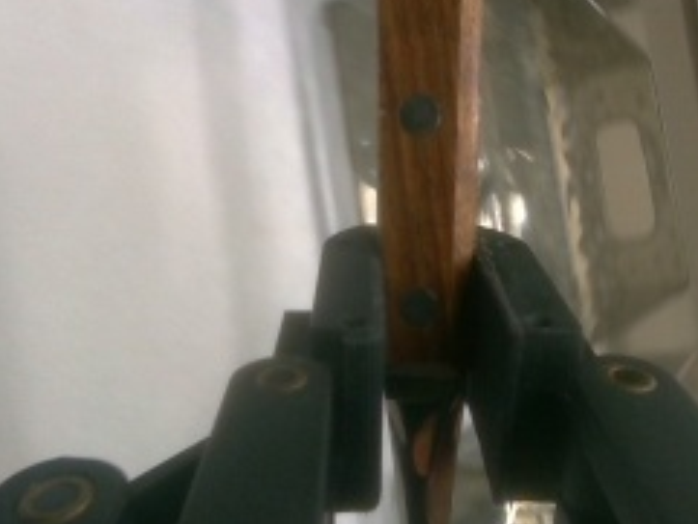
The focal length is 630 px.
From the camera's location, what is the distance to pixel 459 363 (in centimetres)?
9.0

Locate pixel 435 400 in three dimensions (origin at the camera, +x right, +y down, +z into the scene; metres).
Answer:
(0.012, 0.019, 0.088)

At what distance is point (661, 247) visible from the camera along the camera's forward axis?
0.41 m

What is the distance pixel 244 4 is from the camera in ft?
0.70

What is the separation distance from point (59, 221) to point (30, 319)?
24 millimetres

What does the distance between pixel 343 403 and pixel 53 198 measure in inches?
4.23

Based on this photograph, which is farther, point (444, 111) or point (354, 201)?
point (354, 201)

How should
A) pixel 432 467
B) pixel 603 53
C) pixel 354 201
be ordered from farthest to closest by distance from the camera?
1. pixel 603 53
2. pixel 354 201
3. pixel 432 467

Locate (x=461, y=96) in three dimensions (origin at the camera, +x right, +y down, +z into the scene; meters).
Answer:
(0.015, -0.022, 0.081)

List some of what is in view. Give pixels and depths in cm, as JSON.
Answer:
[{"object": "fork", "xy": [427, 105], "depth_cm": 8.1}]

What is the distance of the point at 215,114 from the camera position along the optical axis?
0.640 ft

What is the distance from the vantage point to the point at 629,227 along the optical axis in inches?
16.63

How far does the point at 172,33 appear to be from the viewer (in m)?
0.18

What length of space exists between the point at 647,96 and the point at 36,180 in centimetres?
38.7

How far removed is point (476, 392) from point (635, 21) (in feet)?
1.32

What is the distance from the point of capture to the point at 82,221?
0.511ft

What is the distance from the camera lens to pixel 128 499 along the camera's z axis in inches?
2.29

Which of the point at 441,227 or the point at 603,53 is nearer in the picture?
the point at 441,227
